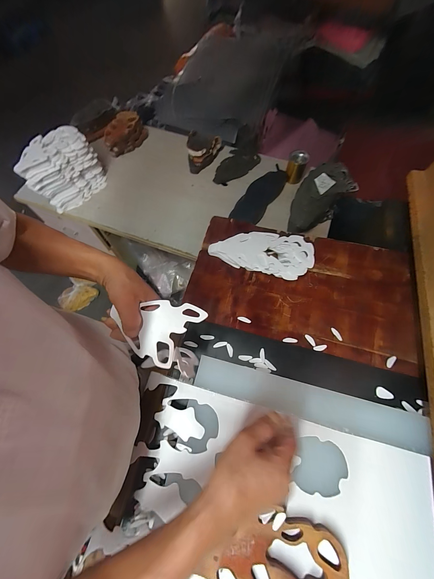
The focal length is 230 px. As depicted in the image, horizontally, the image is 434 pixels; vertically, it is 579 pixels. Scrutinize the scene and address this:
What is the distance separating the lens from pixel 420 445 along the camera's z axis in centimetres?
40.1

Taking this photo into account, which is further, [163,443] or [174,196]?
[174,196]

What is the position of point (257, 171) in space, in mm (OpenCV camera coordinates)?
(162, -475, 920)

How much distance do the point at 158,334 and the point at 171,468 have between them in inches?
9.95

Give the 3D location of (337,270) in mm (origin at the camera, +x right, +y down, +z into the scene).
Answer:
(313, -50, 591)

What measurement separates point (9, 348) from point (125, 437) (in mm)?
240

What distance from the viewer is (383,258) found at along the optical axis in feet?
1.976

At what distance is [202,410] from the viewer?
1.448 feet

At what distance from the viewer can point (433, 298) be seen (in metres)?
0.460

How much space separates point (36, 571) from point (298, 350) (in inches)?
18.70

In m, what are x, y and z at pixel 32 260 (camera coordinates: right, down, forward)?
(-0.284, -0.044, 0.351)

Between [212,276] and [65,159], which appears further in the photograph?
[65,159]

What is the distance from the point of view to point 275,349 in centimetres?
51.3

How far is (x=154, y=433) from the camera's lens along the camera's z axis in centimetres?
45.0

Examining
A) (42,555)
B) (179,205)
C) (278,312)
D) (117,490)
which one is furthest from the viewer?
(179,205)

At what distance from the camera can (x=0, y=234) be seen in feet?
1.035

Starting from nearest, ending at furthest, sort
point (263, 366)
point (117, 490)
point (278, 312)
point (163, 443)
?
1. point (117, 490)
2. point (163, 443)
3. point (263, 366)
4. point (278, 312)

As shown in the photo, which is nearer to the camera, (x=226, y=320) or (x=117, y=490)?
(x=117, y=490)

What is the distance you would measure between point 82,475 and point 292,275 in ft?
1.657

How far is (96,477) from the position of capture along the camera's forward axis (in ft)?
0.909

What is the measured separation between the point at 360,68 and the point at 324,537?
263.6 cm

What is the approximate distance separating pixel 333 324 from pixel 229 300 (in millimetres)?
250

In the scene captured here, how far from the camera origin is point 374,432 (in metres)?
0.414
